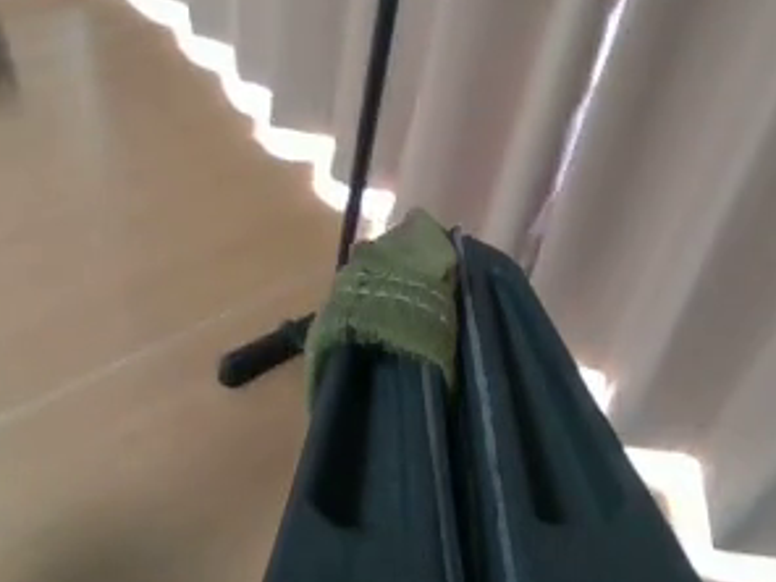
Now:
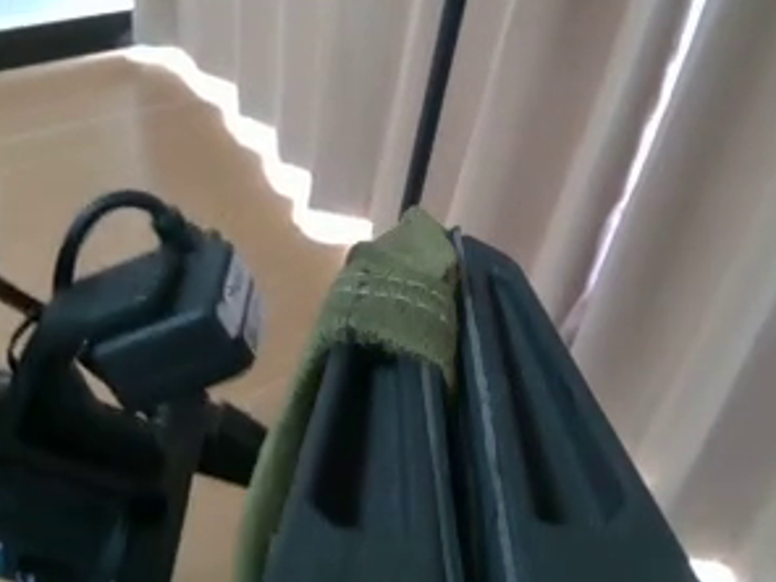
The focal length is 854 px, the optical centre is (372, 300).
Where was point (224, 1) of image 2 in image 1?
out of view
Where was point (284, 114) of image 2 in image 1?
[240, 30]
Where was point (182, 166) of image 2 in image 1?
[137, 89]
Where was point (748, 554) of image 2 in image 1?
[713, 442]
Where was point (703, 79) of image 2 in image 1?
out of view
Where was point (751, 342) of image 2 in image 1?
[714, 236]
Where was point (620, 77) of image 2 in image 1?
out of view
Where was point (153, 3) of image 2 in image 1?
out of view
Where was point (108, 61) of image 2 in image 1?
out of view
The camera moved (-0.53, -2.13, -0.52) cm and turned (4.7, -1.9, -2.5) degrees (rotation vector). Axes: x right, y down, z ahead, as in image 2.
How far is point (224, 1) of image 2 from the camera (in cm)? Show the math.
Same point in image 1: out of view, so can't triangulate
Depth by eye ≈ 142.1 cm
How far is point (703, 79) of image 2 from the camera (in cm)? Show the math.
Same point in image 1: out of view, so can't triangulate
Depth by eye ≈ 79.3 cm
